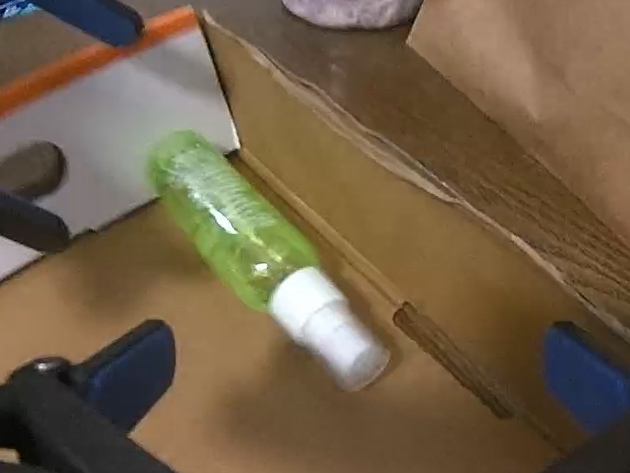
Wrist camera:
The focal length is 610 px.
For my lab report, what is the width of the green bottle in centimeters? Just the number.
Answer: 3.2
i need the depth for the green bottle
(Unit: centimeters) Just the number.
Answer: 20.9
